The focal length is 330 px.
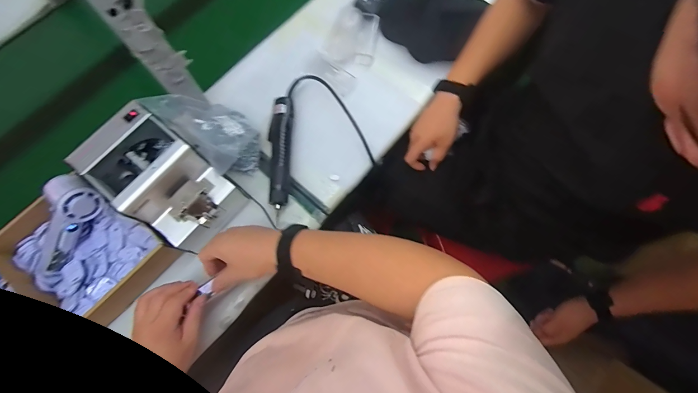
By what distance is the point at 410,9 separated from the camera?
0.667 meters

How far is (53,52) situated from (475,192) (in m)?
0.878

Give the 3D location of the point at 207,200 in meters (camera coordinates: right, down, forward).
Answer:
(-0.211, 0.005, 0.496)

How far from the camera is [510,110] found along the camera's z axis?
0.608 meters

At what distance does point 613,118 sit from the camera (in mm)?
409

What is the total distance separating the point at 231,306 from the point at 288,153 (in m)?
0.271

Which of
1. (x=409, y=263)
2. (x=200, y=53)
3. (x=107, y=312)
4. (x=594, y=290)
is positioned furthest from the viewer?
(x=200, y=53)

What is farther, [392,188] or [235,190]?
[392,188]

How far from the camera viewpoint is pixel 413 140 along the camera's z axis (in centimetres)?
61.7

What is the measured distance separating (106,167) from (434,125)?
520 mm

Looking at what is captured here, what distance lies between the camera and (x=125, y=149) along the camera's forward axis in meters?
0.470

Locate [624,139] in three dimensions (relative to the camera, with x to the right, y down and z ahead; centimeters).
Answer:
(33.3, -6.9, 40.1)

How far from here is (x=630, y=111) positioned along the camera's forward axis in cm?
39.1

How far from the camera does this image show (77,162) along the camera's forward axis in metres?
0.467

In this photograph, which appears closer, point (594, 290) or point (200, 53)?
point (594, 290)

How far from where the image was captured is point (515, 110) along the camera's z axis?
0.603 meters

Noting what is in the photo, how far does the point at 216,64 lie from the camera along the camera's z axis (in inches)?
35.07

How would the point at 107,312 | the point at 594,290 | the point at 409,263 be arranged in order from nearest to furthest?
the point at 409,263
the point at 107,312
the point at 594,290

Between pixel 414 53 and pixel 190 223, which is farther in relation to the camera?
pixel 414 53

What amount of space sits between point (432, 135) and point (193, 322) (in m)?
0.487

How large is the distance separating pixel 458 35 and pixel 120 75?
685 millimetres

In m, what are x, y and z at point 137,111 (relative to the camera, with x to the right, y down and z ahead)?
(-0.302, -0.121, 0.475)

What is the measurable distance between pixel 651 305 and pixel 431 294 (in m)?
0.462
